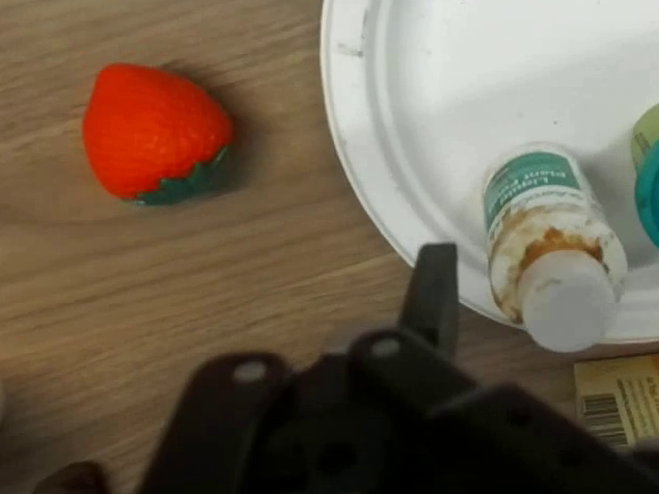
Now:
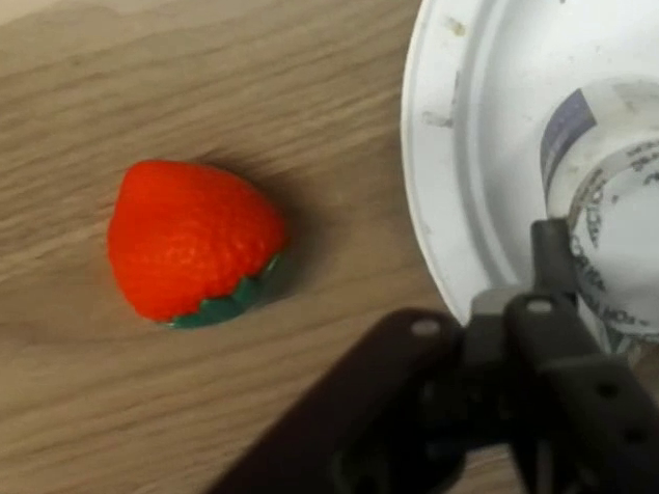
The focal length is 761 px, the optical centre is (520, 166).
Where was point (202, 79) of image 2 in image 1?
[165, 1]
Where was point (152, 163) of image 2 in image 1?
[121, 66]
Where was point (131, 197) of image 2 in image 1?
[104, 93]
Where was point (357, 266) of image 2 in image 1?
[293, 166]
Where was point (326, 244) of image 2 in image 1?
[267, 146]
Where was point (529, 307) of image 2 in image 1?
on the gripper
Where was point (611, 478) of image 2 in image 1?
on the gripper
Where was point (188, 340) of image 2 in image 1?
[146, 225]
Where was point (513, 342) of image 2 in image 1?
on the gripper
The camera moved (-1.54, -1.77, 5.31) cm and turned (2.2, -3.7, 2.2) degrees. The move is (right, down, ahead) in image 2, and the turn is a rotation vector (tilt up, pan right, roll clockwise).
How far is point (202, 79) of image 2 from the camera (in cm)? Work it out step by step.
In image 1: (165, 1)
Lens distortion: small
Without the rotation = (165, 1) rotated by (-2.2, 3.7, -2.2) degrees = (220, 48)
Disparity in y = 48 - 79 = -31 px
Pixels from centre = 48 - 166 = -118 px
Depth = (focal length * move down - pixels from centre * move ahead) / disparity = (761 * (-1.77) - (-118) * 5.31) / (-31) = (-1346.97 - (-626.58)) / (-31) = -720.39 / (-31) = 23.2 cm
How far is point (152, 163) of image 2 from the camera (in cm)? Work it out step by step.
In image 1: (121, 66)
Lens distortion: small
Without the rotation = (121, 66) rotated by (-2.2, 3.7, -2.2) degrees = (180, 112)
Disparity in y = 112 - 163 = -51 px
Pixels from centre = 112 - 166 = -54 px
Depth = (focal length * move down - pixels from centre * move ahead) / disparity = (761 * (-1.77) - (-54) * 5.31) / (-51) = (-1346.97 - (-286.74)) / (-51) = -1060.23 / (-51) = 20.8 cm
